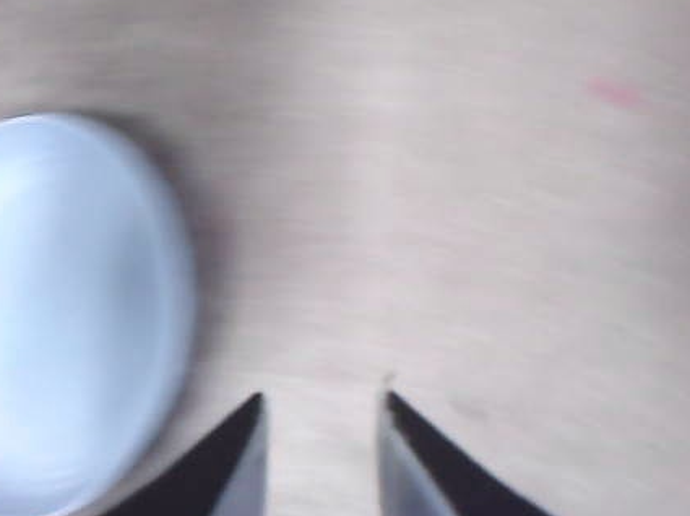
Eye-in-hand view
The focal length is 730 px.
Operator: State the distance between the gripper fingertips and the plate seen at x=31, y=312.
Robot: approx 11.5 inches
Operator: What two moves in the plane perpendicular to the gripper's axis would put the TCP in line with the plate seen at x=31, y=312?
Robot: left: 6.0 inches; down: 3.4 inches
